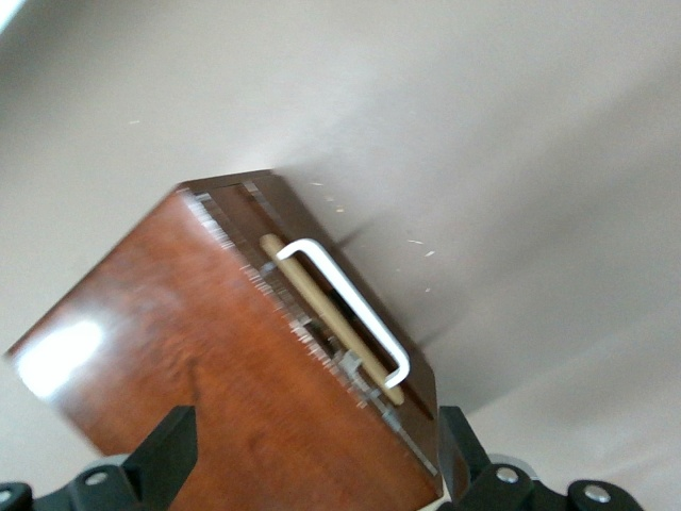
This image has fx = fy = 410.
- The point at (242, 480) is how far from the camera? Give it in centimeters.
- 38.3cm
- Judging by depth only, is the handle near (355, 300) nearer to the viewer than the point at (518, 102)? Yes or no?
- yes
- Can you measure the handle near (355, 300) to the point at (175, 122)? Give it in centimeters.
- 34.3cm
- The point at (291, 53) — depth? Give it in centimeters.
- 47.9cm
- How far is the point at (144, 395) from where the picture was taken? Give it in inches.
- 14.8in
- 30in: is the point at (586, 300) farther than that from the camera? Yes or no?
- no
